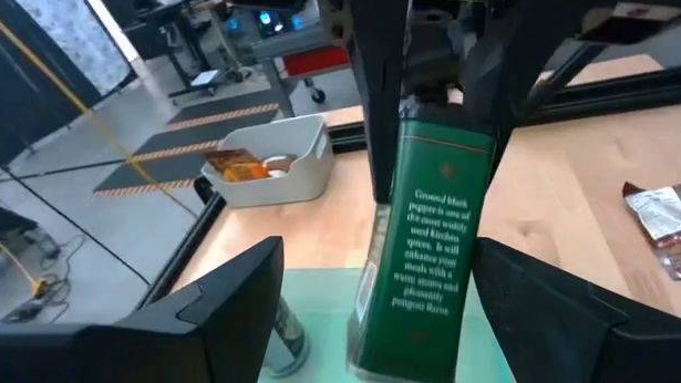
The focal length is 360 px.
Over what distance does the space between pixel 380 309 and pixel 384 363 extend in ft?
0.049

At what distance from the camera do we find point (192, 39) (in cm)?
379.8

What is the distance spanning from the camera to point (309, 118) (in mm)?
630

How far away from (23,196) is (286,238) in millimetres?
3929

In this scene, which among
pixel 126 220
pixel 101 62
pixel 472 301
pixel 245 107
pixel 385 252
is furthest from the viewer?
pixel 101 62

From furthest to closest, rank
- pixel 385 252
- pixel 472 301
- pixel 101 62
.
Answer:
pixel 101 62
pixel 472 301
pixel 385 252

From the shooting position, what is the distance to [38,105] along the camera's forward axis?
12.938 ft

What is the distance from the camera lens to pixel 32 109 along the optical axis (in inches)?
153.21

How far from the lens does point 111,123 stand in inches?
169.01

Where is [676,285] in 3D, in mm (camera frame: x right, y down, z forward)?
(296, 83, 310)

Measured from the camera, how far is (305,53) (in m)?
2.276

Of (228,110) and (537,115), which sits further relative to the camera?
(228,110)

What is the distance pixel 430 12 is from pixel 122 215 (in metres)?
2.836

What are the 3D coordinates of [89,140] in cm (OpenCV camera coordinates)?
(-282.7, -57.8, 403.3)

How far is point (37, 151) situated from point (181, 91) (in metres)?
1.807

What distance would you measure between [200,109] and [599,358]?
408.4 cm

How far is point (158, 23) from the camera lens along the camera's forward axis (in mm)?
3559

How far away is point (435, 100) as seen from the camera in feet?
0.394

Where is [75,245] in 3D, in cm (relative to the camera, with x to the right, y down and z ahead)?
(-174.5, 35.5, 235.4)

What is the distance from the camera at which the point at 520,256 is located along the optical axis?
0.295 feet

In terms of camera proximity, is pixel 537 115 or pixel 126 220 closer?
pixel 537 115

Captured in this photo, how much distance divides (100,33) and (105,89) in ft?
2.217

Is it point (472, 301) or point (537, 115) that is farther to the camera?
point (537, 115)
